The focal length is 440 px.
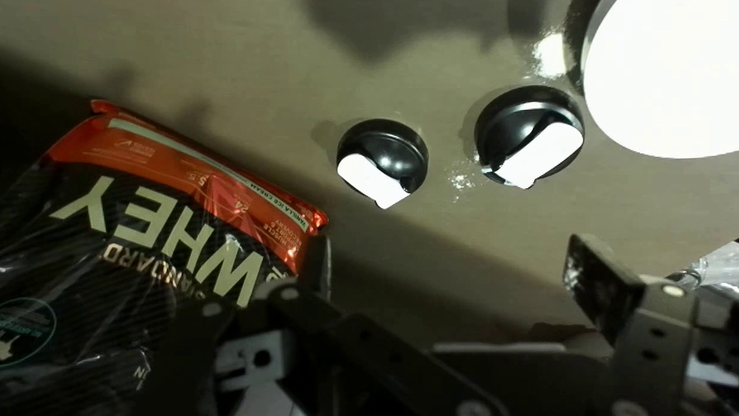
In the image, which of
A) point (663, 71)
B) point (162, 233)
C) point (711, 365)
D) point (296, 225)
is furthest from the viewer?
point (296, 225)

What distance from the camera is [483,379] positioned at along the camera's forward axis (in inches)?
3.45

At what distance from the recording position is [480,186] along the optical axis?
1.551 feet

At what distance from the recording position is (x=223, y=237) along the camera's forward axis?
1.443 ft

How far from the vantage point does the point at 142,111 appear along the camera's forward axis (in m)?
0.472

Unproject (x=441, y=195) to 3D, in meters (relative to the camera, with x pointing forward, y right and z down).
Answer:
(0.492, 0.081, -0.014)

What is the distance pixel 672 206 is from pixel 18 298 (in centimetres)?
60.3

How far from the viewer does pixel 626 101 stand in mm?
308

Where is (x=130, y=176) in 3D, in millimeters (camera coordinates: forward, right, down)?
(406, -222, -29)

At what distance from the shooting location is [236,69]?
41.7 cm

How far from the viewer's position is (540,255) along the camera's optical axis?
0.539 m

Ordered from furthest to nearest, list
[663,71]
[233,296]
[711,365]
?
[233,296] > [663,71] > [711,365]

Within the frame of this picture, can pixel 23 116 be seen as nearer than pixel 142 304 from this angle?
No

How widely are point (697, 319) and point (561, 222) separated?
1.344 ft

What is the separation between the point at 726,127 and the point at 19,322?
54.7 centimetres

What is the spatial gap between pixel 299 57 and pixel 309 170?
0.138 meters

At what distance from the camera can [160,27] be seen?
0.399m

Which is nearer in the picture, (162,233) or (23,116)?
(162,233)

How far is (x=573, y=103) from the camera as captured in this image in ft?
1.245

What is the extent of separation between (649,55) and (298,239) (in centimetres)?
36.1

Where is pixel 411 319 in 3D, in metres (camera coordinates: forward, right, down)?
(0.695, 0.066, 0.177)

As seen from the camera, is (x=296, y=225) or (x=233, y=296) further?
(x=296, y=225)
